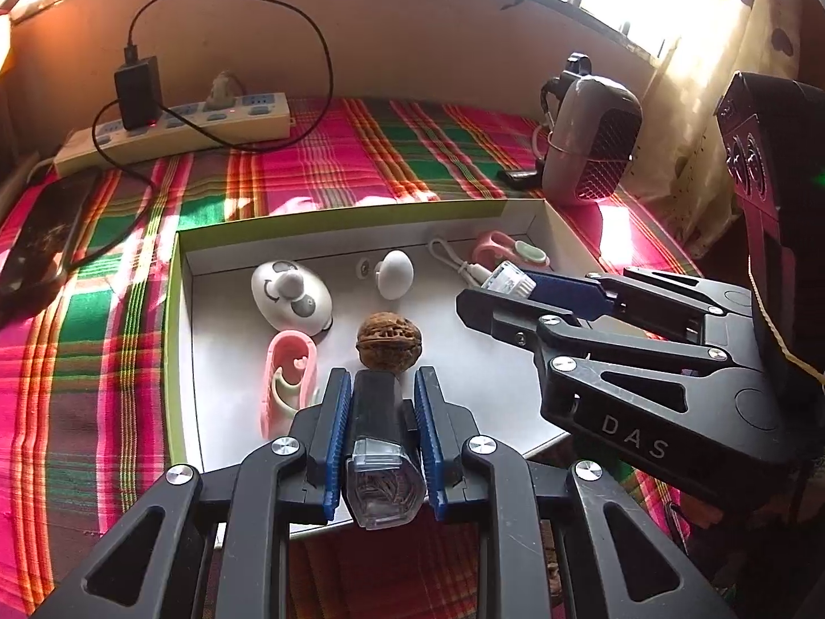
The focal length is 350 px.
For horizontal centring in the image, the black charger has to move to the right.
If the white panda-face case located at (x=291, y=296) were picked up and set down at the black charger, it would have traveled across the image to the left.
If the black charger were picked up and set down at the walnut, it would have traveled across the image to the right.
